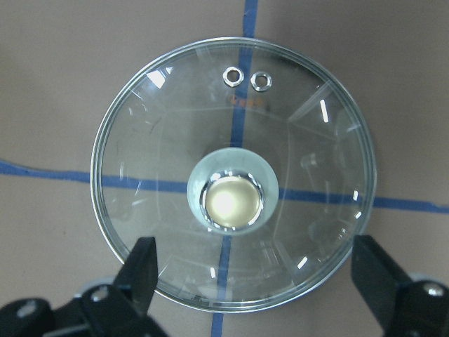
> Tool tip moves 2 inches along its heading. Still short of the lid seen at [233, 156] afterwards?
yes
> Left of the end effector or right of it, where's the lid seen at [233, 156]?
left
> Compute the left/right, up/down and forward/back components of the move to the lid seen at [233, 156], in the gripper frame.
left 0.4 inches, up 1.2 inches, forward 3.5 inches
